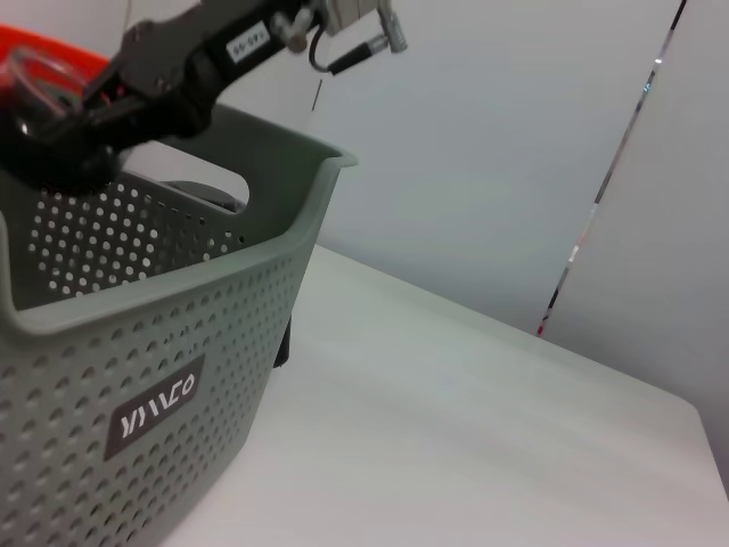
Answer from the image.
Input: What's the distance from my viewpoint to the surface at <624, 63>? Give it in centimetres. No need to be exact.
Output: ~81 cm
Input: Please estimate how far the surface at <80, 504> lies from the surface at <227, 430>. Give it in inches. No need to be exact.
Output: ~5 in
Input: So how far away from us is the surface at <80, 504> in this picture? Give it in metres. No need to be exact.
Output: ~0.24 m
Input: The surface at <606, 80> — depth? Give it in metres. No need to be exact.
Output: ~0.82 m
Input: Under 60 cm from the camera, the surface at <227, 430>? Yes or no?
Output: Yes
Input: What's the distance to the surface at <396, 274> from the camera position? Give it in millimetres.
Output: ~945 mm
